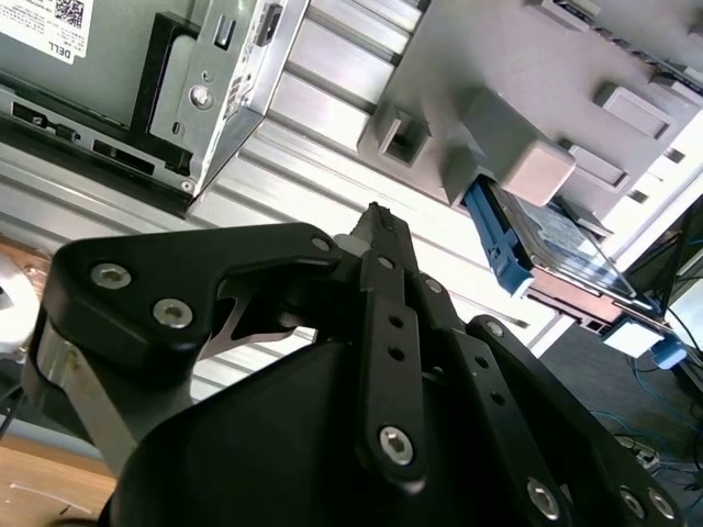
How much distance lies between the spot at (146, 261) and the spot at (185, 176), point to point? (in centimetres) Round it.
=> 12 centimetres
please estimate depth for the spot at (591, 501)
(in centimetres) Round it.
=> 8 centimetres
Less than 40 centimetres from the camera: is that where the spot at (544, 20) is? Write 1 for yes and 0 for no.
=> 1
